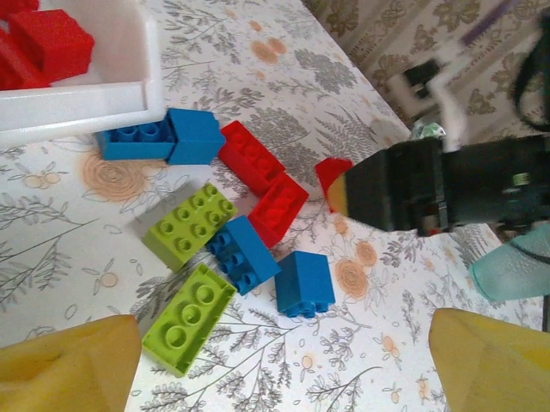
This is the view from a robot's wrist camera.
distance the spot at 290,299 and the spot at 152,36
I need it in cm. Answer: 20.5 centimetres.
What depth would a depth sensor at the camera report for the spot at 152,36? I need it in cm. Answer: 22.3 centimetres.
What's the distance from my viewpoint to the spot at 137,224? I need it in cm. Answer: 22.8 centimetres.
